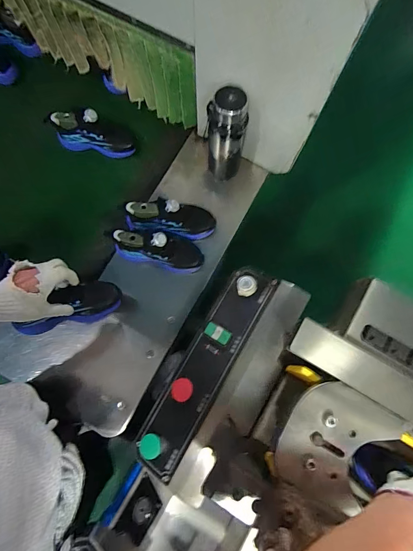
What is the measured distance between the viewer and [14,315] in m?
0.53

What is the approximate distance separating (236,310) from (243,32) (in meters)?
0.51

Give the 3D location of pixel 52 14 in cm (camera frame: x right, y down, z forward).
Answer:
(-36.4, -61.6, 73.4)

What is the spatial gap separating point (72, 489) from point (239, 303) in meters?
0.43

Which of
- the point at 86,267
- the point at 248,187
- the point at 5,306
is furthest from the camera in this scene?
the point at 248,187

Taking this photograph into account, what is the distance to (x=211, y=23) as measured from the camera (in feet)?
1.91

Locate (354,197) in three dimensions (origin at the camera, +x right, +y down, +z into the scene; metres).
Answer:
(0.851, -0.451, 1.794)

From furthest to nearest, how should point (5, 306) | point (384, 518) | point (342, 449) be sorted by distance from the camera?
point (5, 306) > point (342, 449) > point (384, 518)

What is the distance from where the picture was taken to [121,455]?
1.18 meters

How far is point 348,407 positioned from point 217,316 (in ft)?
0.88

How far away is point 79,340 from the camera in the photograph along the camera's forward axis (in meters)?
0.73

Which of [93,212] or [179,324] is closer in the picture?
[179,324]

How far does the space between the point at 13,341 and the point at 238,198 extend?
2.288 ft

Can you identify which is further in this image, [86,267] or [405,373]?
[86,267]

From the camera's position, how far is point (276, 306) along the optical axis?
0.60m

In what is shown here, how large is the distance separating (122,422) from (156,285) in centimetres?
32.7

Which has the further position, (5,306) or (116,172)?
(116,172)

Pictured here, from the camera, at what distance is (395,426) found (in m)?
0.46

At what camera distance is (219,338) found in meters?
0.58

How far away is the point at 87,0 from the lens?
0.65 m

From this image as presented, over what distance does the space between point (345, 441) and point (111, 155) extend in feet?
2.74

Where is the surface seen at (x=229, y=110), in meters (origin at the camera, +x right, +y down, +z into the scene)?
(0.044, -0.311, 0.587)

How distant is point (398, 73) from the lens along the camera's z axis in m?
1.74
